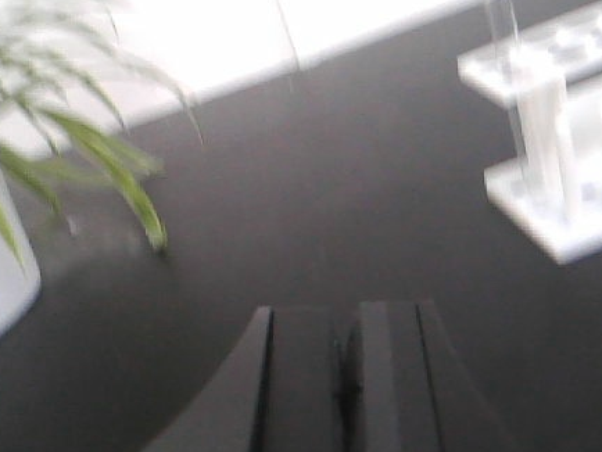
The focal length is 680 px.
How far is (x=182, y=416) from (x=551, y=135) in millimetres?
370

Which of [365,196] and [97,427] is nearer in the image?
[97,427]

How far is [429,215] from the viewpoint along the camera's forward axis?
473mm

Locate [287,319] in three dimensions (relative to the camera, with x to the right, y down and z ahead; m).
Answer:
(-0.002, 0.015, 0.113)

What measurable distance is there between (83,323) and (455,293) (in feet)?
0.85

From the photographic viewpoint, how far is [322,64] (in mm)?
856

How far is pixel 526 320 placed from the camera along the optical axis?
355 millimetres

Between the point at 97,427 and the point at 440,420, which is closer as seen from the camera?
the point at 440,420

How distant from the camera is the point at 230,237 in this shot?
0.53m

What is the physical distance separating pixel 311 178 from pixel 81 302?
0.20 m

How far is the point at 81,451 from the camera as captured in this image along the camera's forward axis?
0.38m

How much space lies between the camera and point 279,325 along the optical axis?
0.11m

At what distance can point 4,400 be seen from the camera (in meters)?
0.44

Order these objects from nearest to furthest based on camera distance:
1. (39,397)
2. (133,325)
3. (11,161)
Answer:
(39,397)
(133,325)
(11,161)

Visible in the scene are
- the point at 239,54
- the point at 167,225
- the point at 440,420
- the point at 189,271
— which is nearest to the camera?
the point at 440,420

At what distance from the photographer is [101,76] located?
0.87m

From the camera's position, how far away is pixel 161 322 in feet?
1.52

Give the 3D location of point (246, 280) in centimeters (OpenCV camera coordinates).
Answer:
(-3.7, 3.8, 47.5)

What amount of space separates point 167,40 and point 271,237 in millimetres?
445

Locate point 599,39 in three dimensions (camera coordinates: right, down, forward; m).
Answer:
(0.180, -0.112, 0.398)

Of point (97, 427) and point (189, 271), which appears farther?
point (189, 271)

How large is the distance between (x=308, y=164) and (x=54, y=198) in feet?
0.87

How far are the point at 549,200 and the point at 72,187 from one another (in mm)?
489
